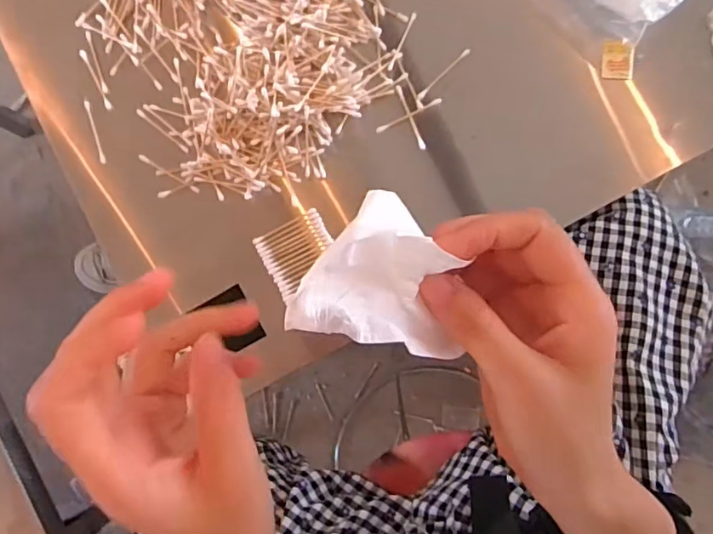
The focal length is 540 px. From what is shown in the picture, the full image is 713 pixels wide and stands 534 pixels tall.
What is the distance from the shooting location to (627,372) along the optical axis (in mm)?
492

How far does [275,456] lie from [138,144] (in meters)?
0.370

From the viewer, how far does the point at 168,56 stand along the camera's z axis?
1.876 feet

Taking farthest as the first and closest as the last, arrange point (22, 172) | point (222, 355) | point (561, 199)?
point (22, 172) → point (561, 199) → point (222, 355)

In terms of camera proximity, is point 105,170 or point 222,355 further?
point 105,170

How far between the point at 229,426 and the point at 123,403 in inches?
1.98

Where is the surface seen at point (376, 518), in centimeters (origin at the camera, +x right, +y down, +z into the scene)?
(1.9, 23.9, 51.1)

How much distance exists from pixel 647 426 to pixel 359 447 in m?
0.653

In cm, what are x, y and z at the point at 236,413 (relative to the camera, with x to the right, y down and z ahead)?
(-4.7, 5.8, 21.3)

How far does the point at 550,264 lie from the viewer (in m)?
0.217

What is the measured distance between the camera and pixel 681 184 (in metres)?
1.079

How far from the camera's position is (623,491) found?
24.0 centimetres

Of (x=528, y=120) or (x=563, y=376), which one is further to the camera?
(x=528, y=120)

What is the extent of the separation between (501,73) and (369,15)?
8.91 inches

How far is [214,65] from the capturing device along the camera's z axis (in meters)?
0.567

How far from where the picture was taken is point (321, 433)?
40.82 inches

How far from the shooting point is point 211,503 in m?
0.207

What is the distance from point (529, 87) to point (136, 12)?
1.543 ft

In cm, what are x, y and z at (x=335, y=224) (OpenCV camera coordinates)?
(-2.3, -4.7, 59.2)

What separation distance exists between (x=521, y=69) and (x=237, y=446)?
0.627m

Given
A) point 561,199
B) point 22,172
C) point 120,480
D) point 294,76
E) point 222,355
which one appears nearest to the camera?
point 120,480

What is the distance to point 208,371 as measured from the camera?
8.51 inches

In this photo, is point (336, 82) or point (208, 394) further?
point (336, 82)
